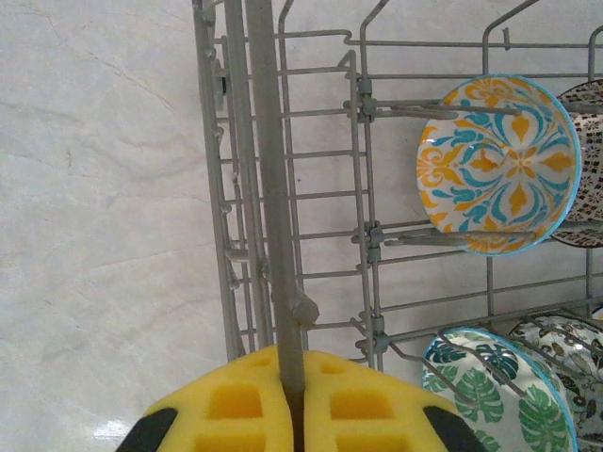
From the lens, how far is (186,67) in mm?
287

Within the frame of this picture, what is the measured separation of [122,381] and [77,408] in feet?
0.123

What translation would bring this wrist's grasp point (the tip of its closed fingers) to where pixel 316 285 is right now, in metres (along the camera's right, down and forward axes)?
(0.016, 0.015, 0.227)

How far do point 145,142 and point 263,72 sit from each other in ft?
0.806

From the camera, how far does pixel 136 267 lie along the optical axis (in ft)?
0.944

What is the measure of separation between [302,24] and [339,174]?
0.128 metres

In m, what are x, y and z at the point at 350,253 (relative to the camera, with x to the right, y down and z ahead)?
(0.047, 0.023, 0.325)

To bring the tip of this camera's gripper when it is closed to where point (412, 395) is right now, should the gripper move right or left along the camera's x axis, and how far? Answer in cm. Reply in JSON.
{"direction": "right", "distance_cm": 2.0}

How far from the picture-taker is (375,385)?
7.0cm

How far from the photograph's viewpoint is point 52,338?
278 millimetres

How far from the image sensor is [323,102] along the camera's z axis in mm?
312

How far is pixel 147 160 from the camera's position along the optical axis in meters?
0.285

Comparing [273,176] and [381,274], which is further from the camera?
[381,274]

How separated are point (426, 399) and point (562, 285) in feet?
1.331

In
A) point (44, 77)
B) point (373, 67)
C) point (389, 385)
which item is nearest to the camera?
point (389, 385)

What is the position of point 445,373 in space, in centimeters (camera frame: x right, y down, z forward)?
(12.6, 12.3, 31.0)

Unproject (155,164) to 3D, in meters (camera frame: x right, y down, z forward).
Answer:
(-0.109, -0.049, 0.286)

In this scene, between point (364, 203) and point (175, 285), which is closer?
point (175, 285)

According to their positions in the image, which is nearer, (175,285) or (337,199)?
(175,285)

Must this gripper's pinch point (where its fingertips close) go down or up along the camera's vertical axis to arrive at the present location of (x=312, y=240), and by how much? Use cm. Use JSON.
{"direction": "up", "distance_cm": 2.4}

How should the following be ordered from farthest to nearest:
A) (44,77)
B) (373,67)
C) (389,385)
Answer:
(373,67) > (44,77) > (389,385)

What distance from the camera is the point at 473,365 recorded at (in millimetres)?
299

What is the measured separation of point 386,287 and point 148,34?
0.286 m

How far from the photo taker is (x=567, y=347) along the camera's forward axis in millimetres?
326

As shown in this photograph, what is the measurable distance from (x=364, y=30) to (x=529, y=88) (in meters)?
0.149

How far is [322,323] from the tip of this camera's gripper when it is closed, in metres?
0.237

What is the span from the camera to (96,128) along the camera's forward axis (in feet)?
0.903
